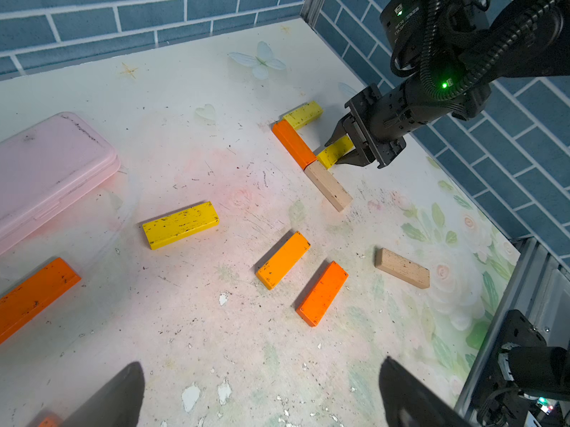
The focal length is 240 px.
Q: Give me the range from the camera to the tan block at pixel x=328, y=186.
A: 39.6 cm.
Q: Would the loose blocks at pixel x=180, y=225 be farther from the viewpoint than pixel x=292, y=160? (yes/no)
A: No.
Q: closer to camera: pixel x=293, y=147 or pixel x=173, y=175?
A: Pixel x=173, y=175.
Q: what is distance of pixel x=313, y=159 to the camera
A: 40.7 cm.
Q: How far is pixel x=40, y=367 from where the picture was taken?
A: 19.6 cm.
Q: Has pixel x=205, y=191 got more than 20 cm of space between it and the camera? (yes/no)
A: Yes.
